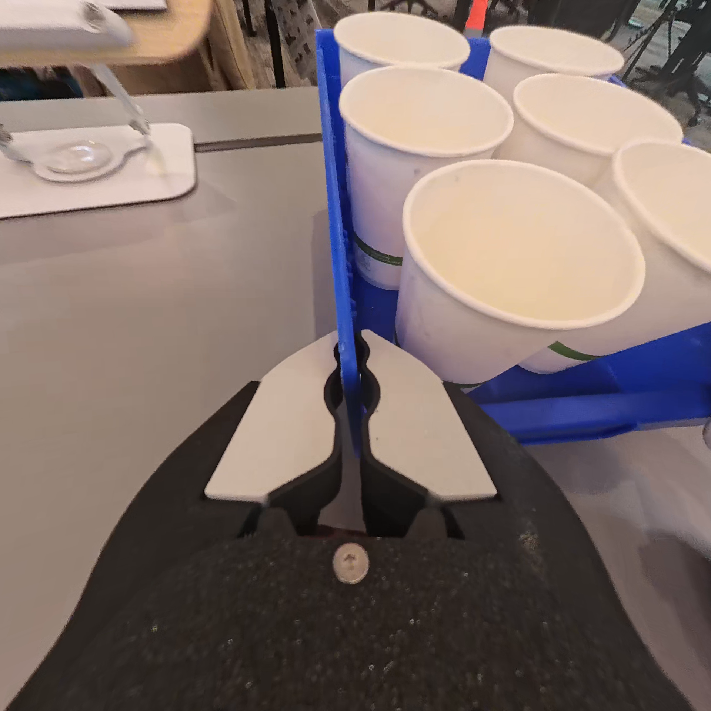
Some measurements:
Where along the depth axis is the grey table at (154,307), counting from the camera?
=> 9.3 inches
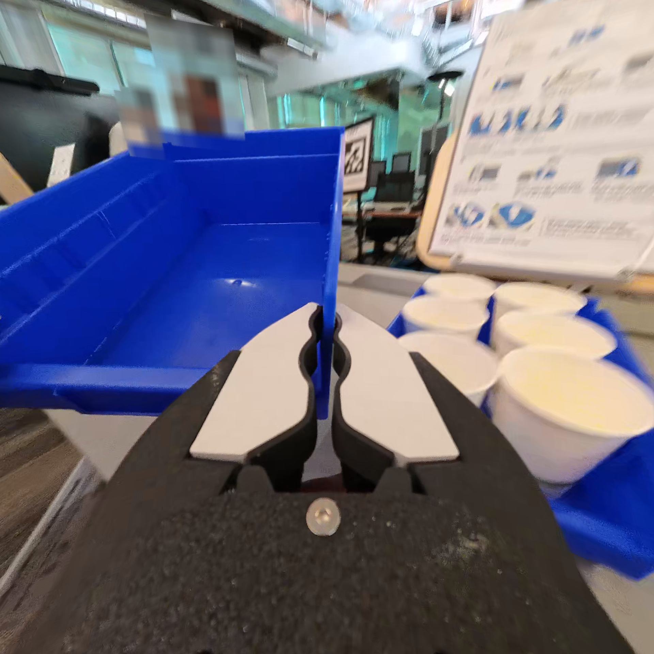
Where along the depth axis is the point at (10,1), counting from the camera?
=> 111.6 inches
